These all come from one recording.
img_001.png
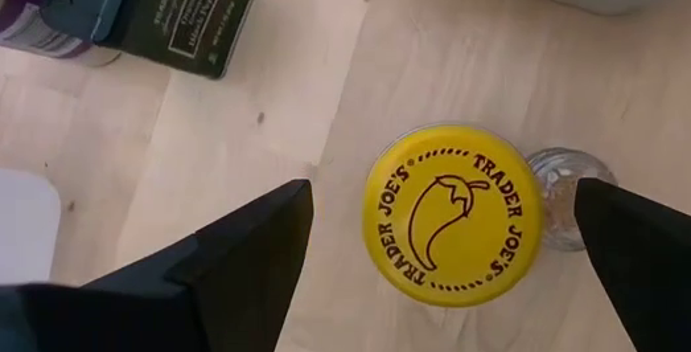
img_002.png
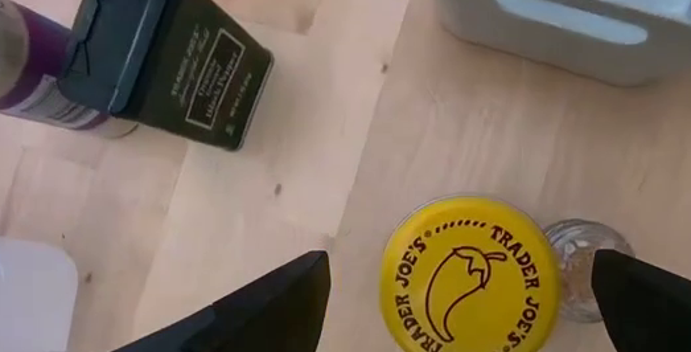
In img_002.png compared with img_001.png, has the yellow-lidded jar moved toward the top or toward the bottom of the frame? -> Toward the bottom
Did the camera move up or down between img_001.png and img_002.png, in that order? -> Up
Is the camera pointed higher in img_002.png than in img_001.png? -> Yes
